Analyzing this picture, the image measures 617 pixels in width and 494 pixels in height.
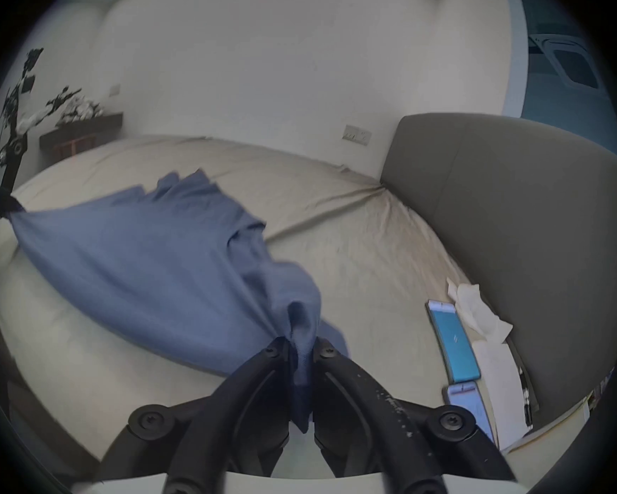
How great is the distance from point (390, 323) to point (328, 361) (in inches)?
9.08

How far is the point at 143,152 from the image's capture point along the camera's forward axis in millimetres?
698

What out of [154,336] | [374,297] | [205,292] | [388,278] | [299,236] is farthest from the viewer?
[299,236]

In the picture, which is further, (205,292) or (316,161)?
(316,161)

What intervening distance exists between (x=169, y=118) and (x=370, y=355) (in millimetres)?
1820

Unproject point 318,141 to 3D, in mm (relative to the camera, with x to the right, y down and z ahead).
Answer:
(68, -703, 1228)

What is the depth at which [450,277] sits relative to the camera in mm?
430

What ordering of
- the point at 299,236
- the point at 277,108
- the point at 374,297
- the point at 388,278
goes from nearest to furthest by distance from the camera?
the point at 374,297 < the point at 388,278 < the point at 299,236 < the point at 277,108

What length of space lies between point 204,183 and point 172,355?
1.411 feet

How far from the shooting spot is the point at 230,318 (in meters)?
0.185

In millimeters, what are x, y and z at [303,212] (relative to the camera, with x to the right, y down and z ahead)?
(-14, -87, 496)

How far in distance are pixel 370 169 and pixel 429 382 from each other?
53.71 inches

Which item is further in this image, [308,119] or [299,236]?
[308,119]

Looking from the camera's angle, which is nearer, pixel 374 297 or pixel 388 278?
pixel 374 297

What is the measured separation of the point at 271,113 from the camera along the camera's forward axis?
44.17 inches

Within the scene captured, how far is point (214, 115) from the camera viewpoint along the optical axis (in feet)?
3.644

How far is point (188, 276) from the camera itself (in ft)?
0.701

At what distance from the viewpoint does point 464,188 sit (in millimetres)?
506

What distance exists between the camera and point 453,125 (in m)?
0.555

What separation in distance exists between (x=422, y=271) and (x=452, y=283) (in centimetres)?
9.4

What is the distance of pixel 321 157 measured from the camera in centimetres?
128.5

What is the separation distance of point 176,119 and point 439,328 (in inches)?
72.36

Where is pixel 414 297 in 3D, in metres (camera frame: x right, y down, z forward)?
(0.197, 0.092, 0.331)
